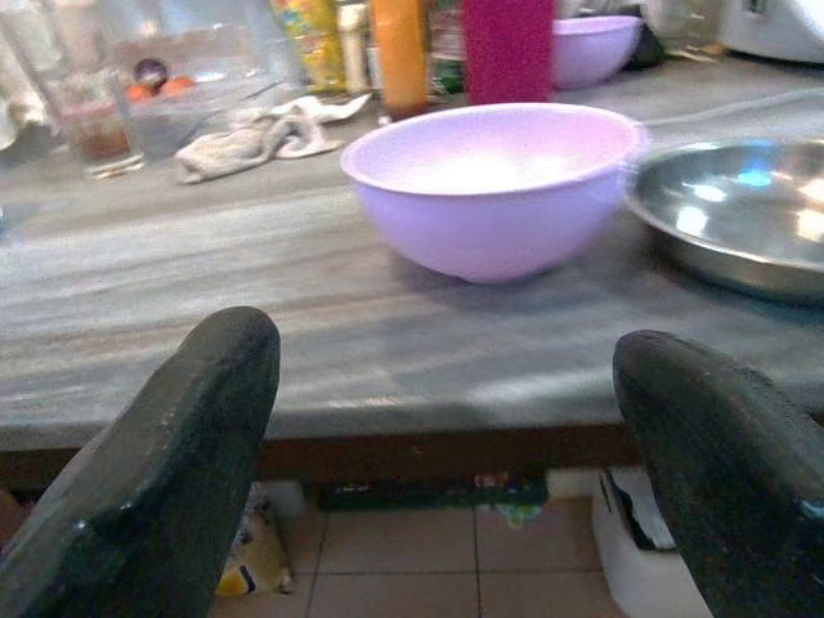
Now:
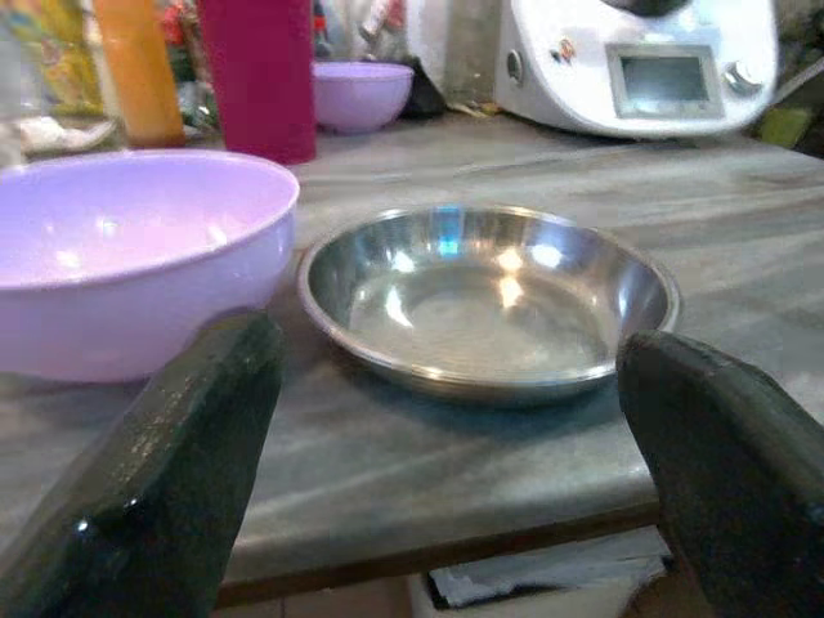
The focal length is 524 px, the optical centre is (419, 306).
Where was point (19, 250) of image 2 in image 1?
[404, 184]
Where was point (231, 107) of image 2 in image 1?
[482, 70]
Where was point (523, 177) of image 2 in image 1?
[777, 114]
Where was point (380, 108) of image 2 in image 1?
[608, 60]
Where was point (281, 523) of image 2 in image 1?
hidden
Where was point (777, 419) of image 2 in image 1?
on the gripper
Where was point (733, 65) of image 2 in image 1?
out of view
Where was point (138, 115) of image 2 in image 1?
[397, 86]
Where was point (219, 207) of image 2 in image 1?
[538, 147]
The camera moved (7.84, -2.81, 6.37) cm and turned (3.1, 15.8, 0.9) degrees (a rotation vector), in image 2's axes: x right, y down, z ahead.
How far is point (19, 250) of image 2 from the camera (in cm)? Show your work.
In image 1: (404, 184)
Lens distortion: small
Without the rotation = (404, 184) rotated by (-3.1, -15.8, -0.9) degrees = (254, 210)
Disparity in x = 254 − 19 = 235 px
Pixels from centre = 254 − 419 = -165 px
Depth = (focal length × move right − pixels from centre × move ahead) ÷ disparity = (524 × 7.84 − (-165) × 6.37) ÷ 235 = (4108.16 − (-1051.05)) ÷ 235 = 5159.21 ÷ 235 = 22.0 cm
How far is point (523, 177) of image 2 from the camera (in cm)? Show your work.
In image 1: (777, 114)
Lens distortion: small
Without the rotation = (777, 114) rotated by (-3.1, -15.8, -0.9) degrees = (589, 164)
Disparity in x = 589 − 523 = 66 px
Pixels from centre = 589 − 419 = 170 px
Depth = (focal length × move right − pixels from centre × move ahead) ÷ disparity = (524 × 7.84 − 170 × 6.37) ÷ 66 = (4108.16 − 1082.9) ÷ 66 = 3025.26 ÷ 66 = 45.8 cm
